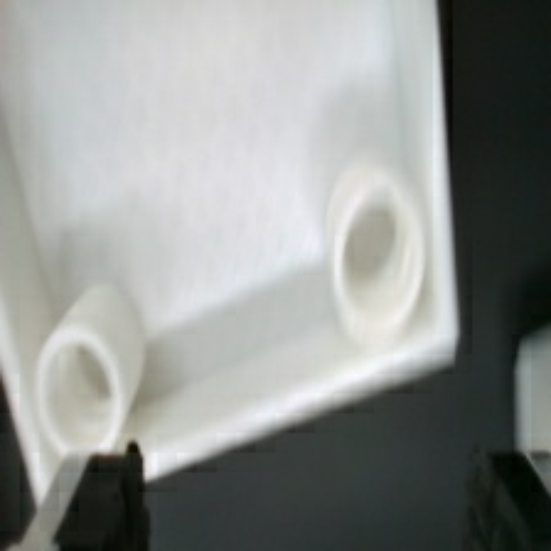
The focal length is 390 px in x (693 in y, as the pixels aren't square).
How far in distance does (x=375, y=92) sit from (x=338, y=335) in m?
0.061

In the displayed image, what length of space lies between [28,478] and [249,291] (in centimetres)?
11.7

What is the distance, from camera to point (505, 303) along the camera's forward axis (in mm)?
175

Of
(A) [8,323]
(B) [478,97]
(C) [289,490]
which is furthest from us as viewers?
(C) [289,490]

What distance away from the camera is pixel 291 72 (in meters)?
0.156

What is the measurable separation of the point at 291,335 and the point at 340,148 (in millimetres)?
50

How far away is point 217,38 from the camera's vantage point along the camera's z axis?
153 mm

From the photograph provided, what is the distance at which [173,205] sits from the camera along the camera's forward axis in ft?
0.531

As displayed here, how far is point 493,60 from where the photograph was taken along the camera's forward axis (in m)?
0.156

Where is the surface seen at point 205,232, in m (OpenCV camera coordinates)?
(-0.031, -0.009, 0.164)

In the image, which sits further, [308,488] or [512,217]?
[308,488]

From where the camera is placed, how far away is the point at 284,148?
16.1cm

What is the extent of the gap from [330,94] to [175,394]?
3.94 inches

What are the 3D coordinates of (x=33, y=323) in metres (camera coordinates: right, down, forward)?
(-0.096, 0.011, 0.152)

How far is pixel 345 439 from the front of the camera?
7.30 inches

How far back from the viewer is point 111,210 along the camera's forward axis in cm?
16.0

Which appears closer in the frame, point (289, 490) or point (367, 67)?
point (367, 67)

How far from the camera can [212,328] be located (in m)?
0.171

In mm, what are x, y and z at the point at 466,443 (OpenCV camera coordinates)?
(90, 47, 187)

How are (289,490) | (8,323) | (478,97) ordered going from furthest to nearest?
(289,490)
(478,97)
(8,323)

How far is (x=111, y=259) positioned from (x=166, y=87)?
4.7 centimetres

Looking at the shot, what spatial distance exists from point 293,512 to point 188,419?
2.40 inches

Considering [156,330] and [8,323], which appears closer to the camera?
[8,323]
